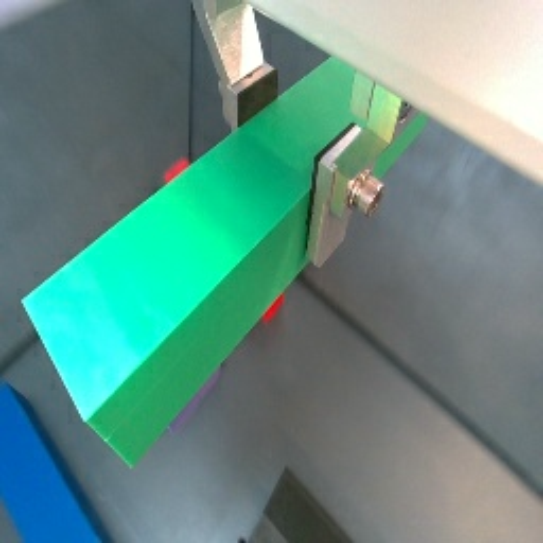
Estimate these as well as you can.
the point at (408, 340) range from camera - 35 centimetres
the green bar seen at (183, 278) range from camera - 11 centimetres
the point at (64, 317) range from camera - 10 centimetres
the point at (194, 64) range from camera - 45 centimetres
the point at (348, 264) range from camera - 37 centimetres
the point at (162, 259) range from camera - 11 centimetres
